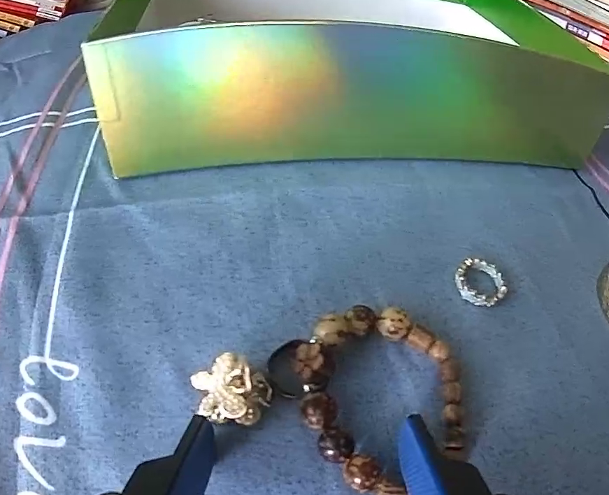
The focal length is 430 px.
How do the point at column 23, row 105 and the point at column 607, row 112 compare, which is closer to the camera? point at column 607, row 112
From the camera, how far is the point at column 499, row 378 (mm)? 139
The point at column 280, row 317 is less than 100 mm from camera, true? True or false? False.
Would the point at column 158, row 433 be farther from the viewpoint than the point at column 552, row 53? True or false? False.
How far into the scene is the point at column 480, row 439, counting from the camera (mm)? 123
